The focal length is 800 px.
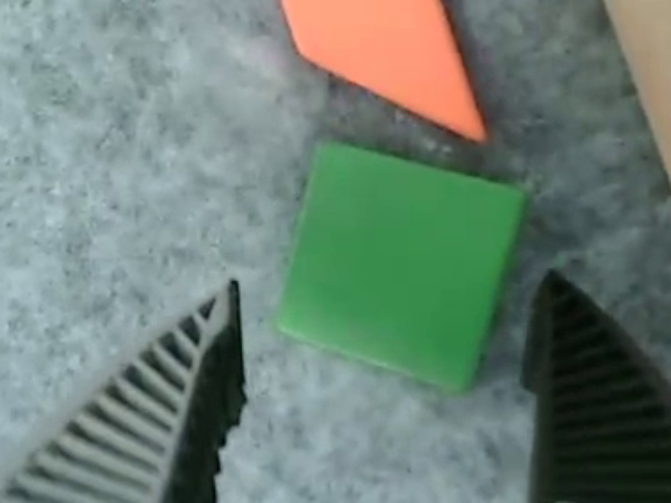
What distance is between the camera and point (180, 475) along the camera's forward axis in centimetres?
9.2

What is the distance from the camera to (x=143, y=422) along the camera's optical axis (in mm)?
96

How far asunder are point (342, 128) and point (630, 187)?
0.165 ft

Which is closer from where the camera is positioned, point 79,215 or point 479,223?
point 479,223

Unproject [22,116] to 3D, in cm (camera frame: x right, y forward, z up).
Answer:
(-6.2, 15.8, 2.7)

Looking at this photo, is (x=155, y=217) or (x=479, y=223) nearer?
(x=479, y=223)

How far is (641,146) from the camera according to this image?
13.4cm

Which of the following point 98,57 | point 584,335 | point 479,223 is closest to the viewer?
point 584,335

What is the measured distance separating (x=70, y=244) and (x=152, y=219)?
18mm

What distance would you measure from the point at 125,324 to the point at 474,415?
6.9 centimetres

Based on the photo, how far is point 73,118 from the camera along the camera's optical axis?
156 mm

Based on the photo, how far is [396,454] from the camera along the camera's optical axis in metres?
0.148

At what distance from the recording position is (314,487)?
0.152 metres

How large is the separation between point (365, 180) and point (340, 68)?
0.064 ft

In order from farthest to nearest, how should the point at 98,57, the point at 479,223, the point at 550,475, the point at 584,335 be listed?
1. the point at 98,57
2. the point at 479,223
3. the point at 584,335
4. the point at 550,475

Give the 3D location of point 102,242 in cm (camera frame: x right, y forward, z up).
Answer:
(-4.6, 15.7, 0.2)

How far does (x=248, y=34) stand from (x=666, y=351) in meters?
0.092

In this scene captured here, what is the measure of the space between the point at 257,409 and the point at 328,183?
0.047 m

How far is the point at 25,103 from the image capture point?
15.8 cm

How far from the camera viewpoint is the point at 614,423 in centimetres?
9.3

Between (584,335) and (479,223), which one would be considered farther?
(479,223)

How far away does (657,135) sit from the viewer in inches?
5.03

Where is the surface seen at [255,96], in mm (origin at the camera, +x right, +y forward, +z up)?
(-15, 147, 29)
